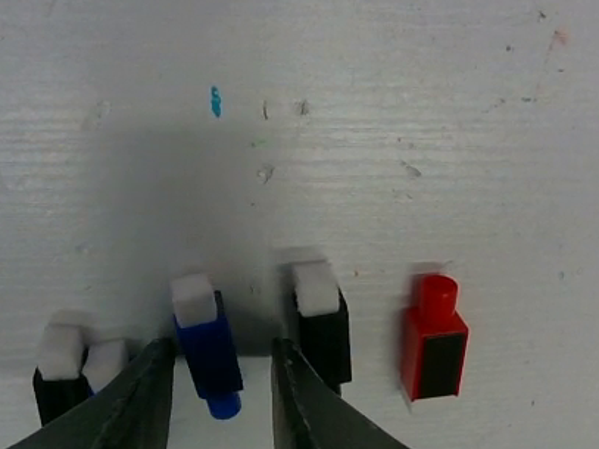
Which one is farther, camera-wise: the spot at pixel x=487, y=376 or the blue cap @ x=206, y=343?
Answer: the spot at pixel x=487, y=376
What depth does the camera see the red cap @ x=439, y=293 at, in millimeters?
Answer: 143 mm
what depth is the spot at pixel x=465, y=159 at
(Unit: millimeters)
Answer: 135 mm
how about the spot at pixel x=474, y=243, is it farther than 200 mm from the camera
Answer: no
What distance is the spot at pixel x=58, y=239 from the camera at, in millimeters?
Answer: 127 mm
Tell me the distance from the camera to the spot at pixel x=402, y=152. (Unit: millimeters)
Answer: 131 mm
